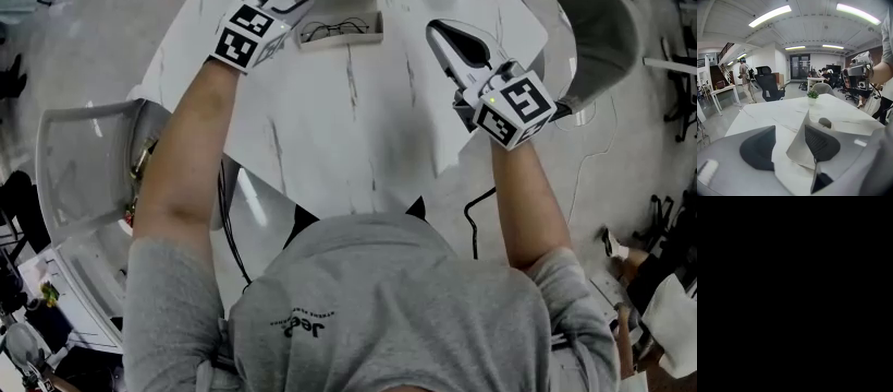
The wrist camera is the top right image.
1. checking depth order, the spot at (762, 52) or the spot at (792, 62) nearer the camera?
The spot at (762, 52)
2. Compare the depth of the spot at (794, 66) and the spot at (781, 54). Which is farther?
The spot at (794, 66)
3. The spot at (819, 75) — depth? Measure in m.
2.90m
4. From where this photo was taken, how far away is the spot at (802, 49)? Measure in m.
3.66m
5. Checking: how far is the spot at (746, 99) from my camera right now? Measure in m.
2.23m
